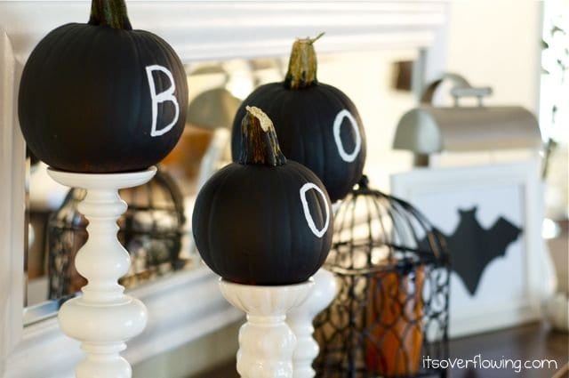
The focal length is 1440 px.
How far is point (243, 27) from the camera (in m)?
2.00
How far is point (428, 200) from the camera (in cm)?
230.5
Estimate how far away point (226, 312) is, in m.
2.10
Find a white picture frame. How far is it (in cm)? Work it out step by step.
Position in the image: (489, 204)
Endpoints: (460, 168), (521, 323)
Size in the image = √((521 − 460)² + (323 − 168)²) = 167 px
True size ≈ 27.5 cm
Distance = focal length × true size ÷ size in the image = 1440 × 27.5 ÷ 167 = 237.1 cm
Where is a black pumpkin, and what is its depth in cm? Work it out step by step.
Position in the image: (263, 214)
Endpoints: (251, 108), (270, 284)
Size in the image = √((270 − 251)² + (284 − 108)²) = 177 px
True size ≈ 19.2 cm
Distance = focal length × true size ÷ size in the image = 1440 × 19.2 ÷ 177 = 156.2 cm
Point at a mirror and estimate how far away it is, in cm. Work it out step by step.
Position in the image: (192, 170)
Endpoints: (24, 269), (416, 52)
Size in the image = √((416 − 24)² + (269 − 52)²) = 448 px
True size ≈ 62.7 cm
Distance = focal length × true size ÷ size in the image = 1440 × 62.7 ÷ 448 = 201.5 cm
